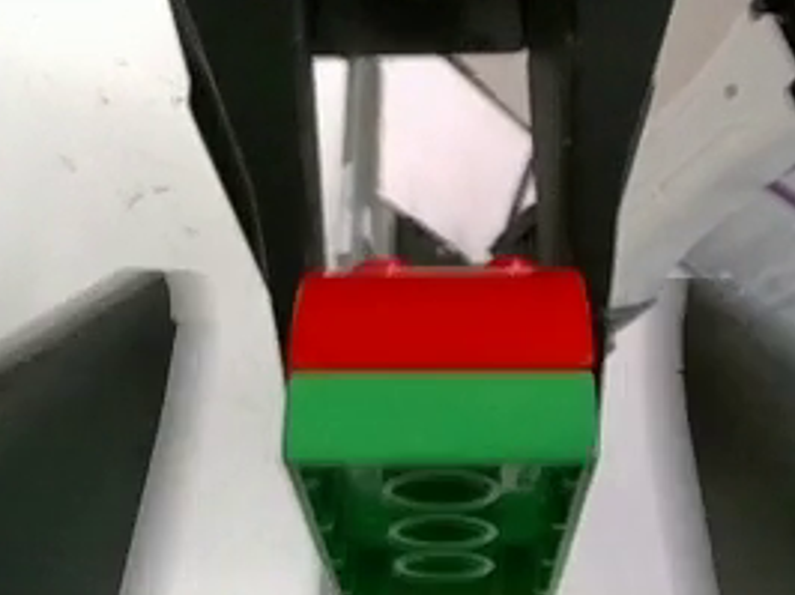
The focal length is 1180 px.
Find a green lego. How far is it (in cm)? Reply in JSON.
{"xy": [440, 479], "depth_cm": 12.4}
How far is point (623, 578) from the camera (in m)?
0.79
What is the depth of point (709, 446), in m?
0.12
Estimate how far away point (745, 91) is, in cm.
50.6
